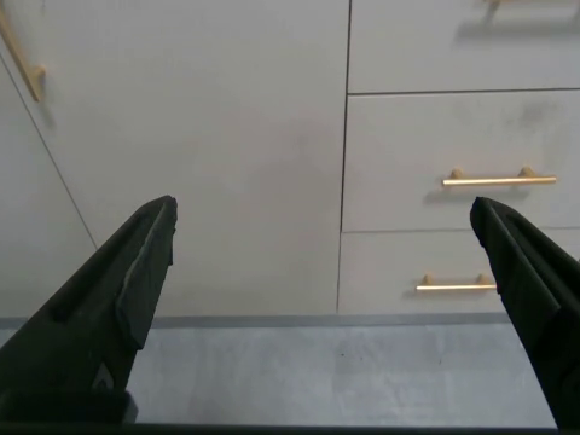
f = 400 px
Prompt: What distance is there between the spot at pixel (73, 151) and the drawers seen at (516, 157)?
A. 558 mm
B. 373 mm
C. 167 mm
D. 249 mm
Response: A

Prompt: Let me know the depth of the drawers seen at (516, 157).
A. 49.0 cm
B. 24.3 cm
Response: A

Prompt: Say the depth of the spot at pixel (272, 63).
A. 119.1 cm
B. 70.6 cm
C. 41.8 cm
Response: C

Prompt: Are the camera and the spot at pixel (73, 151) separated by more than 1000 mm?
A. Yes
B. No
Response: B

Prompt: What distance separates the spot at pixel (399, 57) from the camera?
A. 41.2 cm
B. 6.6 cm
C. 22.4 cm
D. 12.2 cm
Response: A

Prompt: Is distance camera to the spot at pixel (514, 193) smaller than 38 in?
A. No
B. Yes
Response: B

